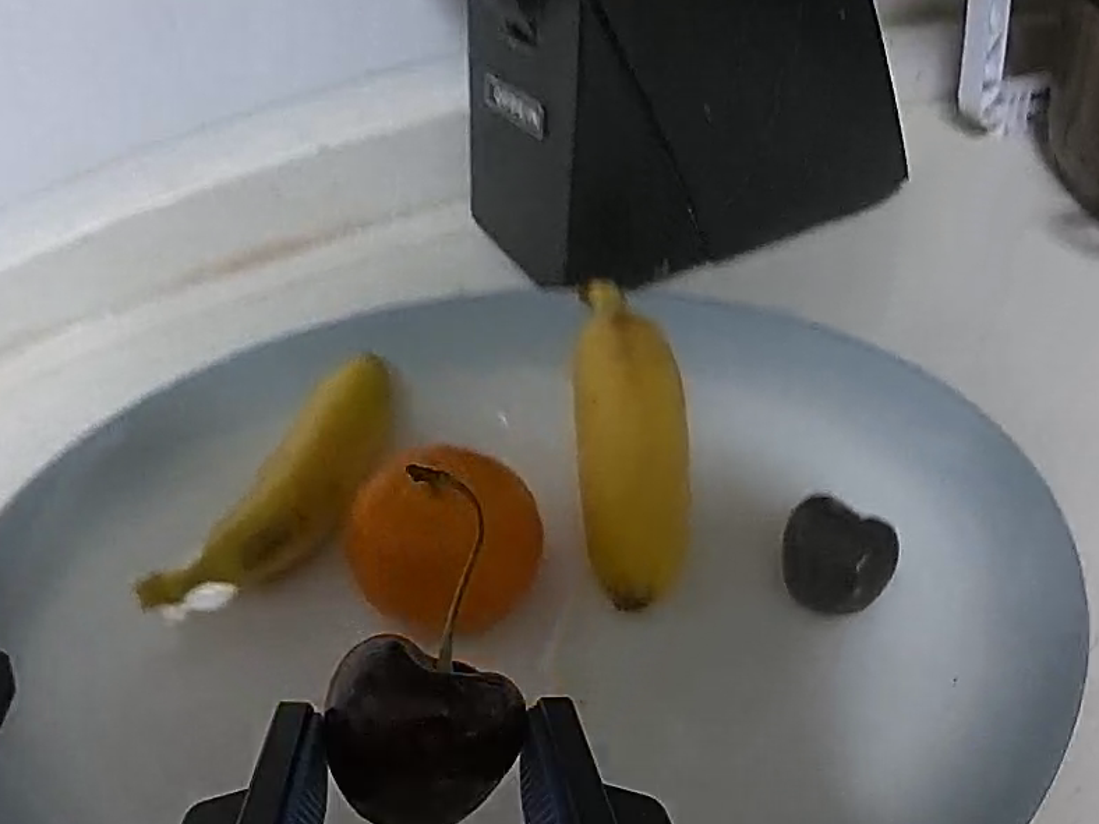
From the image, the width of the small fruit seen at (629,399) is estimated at 1.1 inches.
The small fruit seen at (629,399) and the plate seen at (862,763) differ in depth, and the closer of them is the plate.
